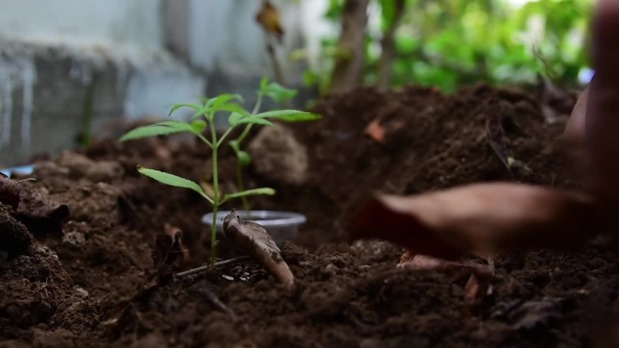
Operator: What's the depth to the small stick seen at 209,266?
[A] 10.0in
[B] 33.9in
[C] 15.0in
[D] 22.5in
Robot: [C] 15.0in
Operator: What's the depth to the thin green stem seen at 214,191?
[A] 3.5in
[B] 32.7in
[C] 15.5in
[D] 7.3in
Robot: [C] 15.5in
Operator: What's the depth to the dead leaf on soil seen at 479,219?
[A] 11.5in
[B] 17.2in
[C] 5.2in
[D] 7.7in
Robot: [A] 11.5in
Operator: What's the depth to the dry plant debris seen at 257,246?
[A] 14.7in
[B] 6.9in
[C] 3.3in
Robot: [A] 14.7in
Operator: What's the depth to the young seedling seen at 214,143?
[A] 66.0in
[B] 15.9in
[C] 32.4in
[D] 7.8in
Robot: [B] 15.9in
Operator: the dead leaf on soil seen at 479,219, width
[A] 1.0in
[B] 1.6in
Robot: [A] 1.0in
